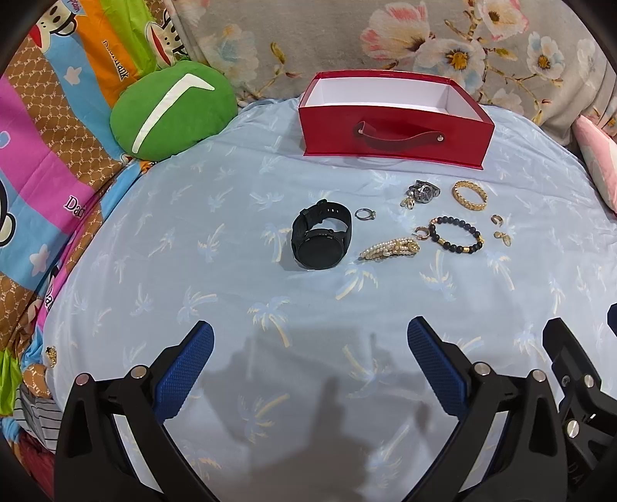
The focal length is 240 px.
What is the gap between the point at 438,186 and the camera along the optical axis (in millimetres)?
300

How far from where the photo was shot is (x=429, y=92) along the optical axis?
0.42 metres

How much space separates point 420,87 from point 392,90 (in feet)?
0.24

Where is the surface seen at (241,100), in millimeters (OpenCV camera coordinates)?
(-205, -461, 603)

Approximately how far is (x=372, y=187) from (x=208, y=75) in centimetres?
57.6

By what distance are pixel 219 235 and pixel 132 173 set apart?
0.39m

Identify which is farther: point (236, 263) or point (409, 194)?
point (409, 194)

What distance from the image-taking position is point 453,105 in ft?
1.30

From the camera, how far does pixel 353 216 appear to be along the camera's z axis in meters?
0.28

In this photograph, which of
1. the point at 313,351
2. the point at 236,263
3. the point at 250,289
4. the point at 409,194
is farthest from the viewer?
the point at 409,194

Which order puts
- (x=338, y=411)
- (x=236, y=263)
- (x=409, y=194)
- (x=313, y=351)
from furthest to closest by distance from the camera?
(x=409, y=194), (x=236, y=263), (x=313, y=351), (x=338, y=411)

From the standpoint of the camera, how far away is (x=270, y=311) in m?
0.22

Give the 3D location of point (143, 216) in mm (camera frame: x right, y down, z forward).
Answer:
(-296, -61, 349)

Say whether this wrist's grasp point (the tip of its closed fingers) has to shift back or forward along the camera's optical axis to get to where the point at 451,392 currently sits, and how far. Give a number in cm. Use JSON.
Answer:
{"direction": "back", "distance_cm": 6.9}

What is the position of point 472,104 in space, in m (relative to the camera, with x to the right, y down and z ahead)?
(0.316, -0.282, 0.309)

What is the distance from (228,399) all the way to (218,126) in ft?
2.07

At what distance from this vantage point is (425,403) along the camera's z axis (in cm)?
14.5

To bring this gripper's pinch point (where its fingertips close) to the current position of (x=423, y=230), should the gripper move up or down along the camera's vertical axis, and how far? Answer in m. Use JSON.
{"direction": "up", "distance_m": 0.059}

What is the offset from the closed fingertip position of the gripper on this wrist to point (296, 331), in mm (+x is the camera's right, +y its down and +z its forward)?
(-10, 36, 71)

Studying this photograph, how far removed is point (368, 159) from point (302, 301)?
0.857ft

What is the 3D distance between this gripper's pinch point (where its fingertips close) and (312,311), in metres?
0.08

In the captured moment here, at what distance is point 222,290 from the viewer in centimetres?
23.7

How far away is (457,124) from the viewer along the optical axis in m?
0.27

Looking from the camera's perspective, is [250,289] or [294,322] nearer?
[294,322]

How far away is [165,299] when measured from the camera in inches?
9.33

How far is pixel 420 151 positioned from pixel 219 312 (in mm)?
373

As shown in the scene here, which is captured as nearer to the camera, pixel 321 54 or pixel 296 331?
pixel 296 331
